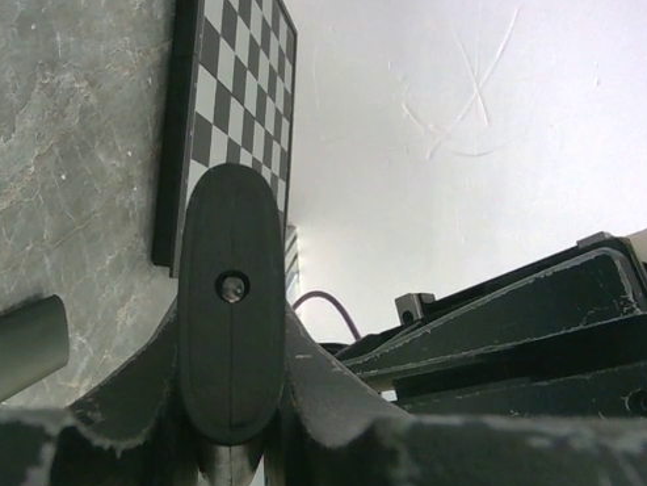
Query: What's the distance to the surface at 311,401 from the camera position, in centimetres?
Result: approximately 8.1cm
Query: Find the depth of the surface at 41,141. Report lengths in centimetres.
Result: approximately 26.5cm
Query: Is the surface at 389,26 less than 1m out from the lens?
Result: yes
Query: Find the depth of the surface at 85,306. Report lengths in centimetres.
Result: approximately 31.2cm
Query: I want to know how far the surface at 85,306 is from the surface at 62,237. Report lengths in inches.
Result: approximately 1.9in
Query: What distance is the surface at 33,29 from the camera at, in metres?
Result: approximately 0.252m
